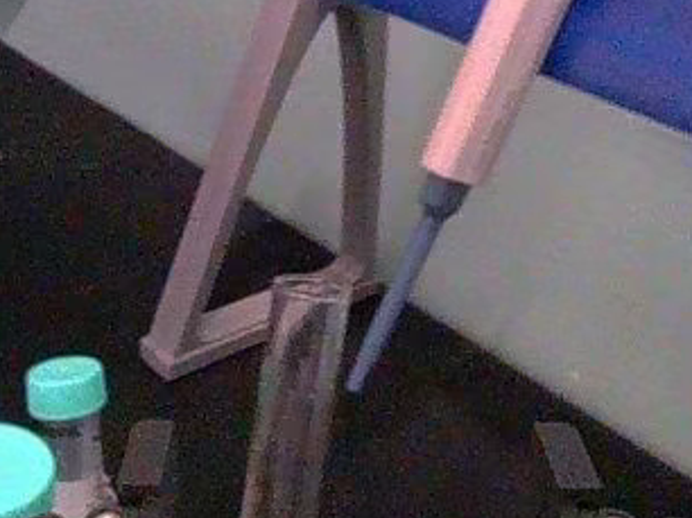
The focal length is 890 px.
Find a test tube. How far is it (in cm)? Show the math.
Position in the image: (306, 315)
Endpoints: (250, 456), (321, 466)
Size in the image = √((321 - 250)² + (466 - 456)²) = 72 px
Physical size ≈ 1.7 cm
Depth = focal length · physical size / size in the image = 890 · 1.7 / 72 = 21.0 cm
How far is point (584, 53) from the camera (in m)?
0.321
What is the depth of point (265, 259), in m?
0.577
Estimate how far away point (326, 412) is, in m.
0.207
